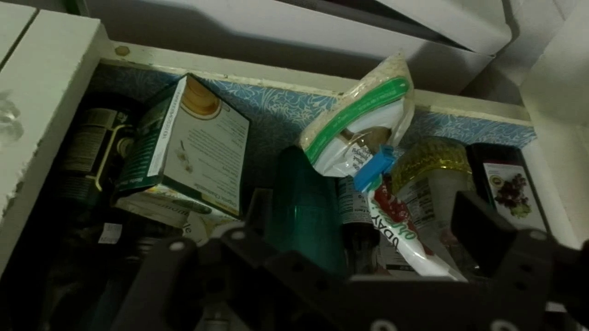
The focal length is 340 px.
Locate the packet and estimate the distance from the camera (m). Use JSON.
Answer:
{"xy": [361, 131], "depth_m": 0.283}

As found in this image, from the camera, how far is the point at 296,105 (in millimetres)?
324

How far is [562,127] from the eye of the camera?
27.9cm

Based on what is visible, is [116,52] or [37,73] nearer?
[37,73]

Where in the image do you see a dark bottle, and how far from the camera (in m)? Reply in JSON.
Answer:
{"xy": [511, 184], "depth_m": 0.338}

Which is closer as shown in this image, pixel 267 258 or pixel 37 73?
pixel 267 258

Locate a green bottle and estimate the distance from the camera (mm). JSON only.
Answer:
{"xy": [301, 212], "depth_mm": 326}

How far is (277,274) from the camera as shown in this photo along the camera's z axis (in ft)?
0.289

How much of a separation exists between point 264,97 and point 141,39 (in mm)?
180

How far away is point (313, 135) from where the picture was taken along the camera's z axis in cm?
32.5

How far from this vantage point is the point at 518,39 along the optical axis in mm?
401

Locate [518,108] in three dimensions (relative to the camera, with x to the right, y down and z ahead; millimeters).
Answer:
(227, -58, 341)

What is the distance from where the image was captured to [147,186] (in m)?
0.240

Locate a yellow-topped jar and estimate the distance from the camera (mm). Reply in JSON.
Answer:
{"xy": [433, 167], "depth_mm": 341}

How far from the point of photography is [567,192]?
0.877 ft

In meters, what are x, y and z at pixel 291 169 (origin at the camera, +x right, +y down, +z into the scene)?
(-0.003, 0.004, 0.363)

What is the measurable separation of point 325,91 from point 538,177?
0.237m

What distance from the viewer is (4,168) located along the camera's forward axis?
0.202m

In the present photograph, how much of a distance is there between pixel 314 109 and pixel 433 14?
16.2 centimetres

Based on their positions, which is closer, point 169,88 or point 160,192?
point 160,192

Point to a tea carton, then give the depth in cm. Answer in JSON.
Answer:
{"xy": [209, 147], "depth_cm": 28.7}

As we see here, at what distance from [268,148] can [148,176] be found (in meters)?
0.166
